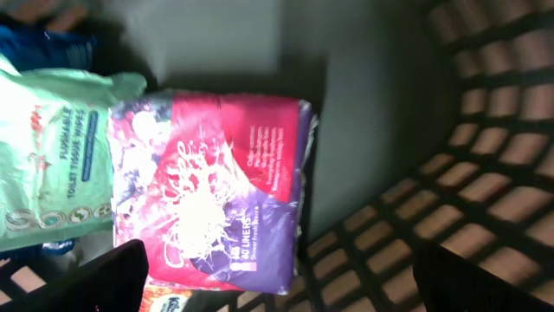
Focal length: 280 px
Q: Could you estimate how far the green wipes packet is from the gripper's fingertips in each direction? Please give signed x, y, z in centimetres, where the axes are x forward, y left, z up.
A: (6.7, 12.9, 6.6)
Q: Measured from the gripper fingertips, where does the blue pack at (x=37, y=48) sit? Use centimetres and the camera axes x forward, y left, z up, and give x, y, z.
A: (7.2, 14.4, 9.8)
